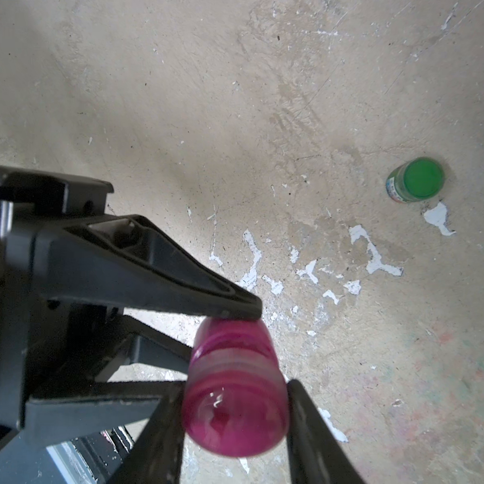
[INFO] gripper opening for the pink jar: 1.2 in.
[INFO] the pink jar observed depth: 3.2 in.
